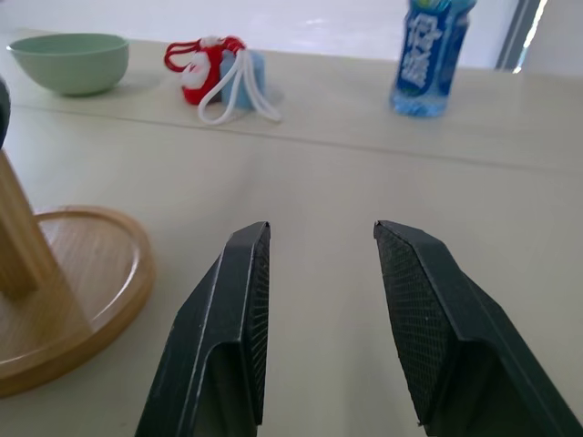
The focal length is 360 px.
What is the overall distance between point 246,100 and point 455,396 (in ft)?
1.228

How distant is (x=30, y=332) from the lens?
155 mm

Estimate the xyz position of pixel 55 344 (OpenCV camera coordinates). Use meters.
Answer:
(-0.097, 0.053, 0.149)

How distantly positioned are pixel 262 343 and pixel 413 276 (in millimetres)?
34

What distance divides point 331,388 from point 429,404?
73 millimetres

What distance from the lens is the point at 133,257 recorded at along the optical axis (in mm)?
194

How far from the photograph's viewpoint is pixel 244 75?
373 millimetres

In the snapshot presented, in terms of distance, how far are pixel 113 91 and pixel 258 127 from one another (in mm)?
207

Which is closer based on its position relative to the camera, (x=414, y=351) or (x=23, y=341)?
(x=414, y=351)

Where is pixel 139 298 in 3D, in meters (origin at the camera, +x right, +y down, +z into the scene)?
(-0.073, 0.040, 0.177)

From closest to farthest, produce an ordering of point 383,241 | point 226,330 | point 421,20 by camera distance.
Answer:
point 226,330 → point 383,241 → point 421,20

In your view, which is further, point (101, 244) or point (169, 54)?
point (169, 54)

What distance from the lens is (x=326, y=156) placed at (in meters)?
0.323

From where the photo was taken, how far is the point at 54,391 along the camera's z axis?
5.68 inches

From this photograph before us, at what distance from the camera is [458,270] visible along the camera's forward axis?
0.069 m

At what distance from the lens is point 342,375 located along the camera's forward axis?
0.440 feet

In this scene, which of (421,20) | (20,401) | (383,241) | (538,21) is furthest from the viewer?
(538,21)

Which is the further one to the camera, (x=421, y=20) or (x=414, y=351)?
(x=421, y=20)

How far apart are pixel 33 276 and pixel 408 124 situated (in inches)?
14.18

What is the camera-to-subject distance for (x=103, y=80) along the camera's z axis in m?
0.416

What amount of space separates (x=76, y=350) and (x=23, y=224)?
0.203ft

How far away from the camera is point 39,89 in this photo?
17.38 inches

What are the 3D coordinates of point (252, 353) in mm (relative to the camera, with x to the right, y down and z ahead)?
(-6, 23, 61)
